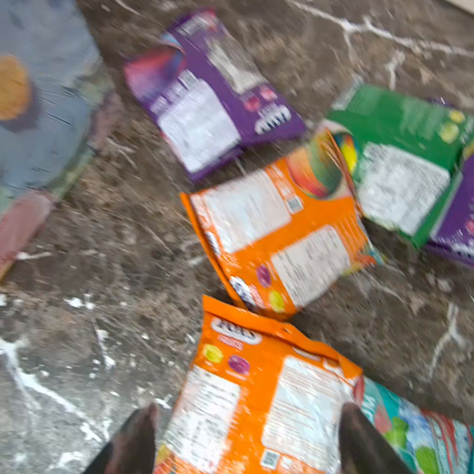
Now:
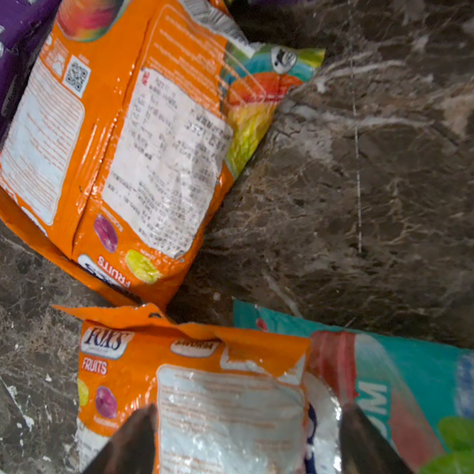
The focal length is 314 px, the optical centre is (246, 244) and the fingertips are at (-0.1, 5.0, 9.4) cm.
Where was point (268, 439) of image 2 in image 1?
[336, 404]
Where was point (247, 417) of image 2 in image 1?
[330, 392]
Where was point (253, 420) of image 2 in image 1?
[332, 394]
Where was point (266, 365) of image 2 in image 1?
[343, 373]
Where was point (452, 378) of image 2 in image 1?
[398, 404]
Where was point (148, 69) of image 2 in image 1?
[332, 227]
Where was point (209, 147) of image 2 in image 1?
[341, 271]
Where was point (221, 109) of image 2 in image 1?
[352, 259]
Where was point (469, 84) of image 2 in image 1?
[422, 296]
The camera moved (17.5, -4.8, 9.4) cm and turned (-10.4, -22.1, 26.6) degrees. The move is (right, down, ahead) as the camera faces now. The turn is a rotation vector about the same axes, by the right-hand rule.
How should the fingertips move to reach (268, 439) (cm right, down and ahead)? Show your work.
Same point in image 1: (336, 404)
Lens distortion: small
Without the rotation = (336, 404) rotated by (10.4, 22.1, -26.6) degrees = (543, 273)
Parallax in x = 543 - 268 = 275 px
Pixels from centre = 543 - 246 = 297 px
Depth = (focal length * move right - pixels from centre * move ahead) / parallax = (314 * 17.5 - 297 * 9.4) / 275 = (5495 - 2791.8) / 275 = 2703.2 / 275 = 9.8 cm
Right of the camera ~ 0.7 cm
Down from the camera ~ 5.7 cm
Offset = (right, down, depth) - fingertips = (0.7, 5.7, 9.8) - (-0.1, 5.0, 9.4) = (0.8, 0.7, 0.4) cm
Would the fingertips close on that exact spot? yes
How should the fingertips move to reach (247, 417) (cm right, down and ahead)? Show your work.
Same point in image 1: (330, 392)
Lens distortion: small
Without the rotation = (330, 392) rotated by (10.4, 22.1, -26.6) degrees = (529, 263)
Parallax in x = 529 - 247 = 282 px
Pixels from centre = 529 - 246 = 283 px
Depth = (focal length * move right - pixels from centre * move ahead) / parallax = (314 * 17.5 - 283 * 9.4) / 282 = (5495 - 2660.2) / 282 = 2834.8 / 282 = 10.1 cm
Right of the camera ~ 0.1 cm
Down from the camera ~ 5.2 cm
Offset = (right, down, depth) - fingertips = (0.1, 5.2, 10.1) - (-0.1, 5.0, 9.4) = (0.2, 0.2, 0.7) cm
Would the fingertips close on that exact spot? maybe
